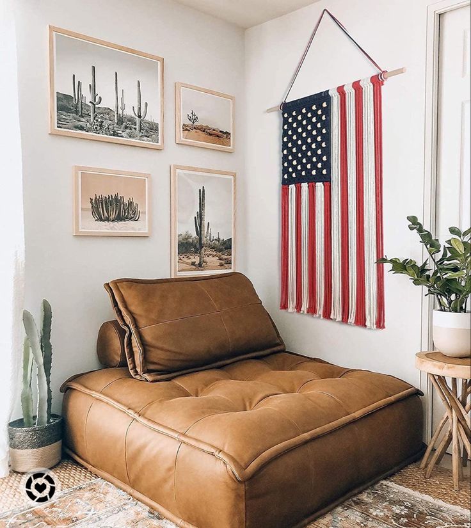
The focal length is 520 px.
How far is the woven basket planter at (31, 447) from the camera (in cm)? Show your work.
Opposite edges: (21, 418), (21, 473)
True size ≈ 20.6 cm
Size in the image = 473 - 418 = 55 px
Depth = focal length × true size / size in the image = 520 × 20.6 / 55 = 194.8 cm
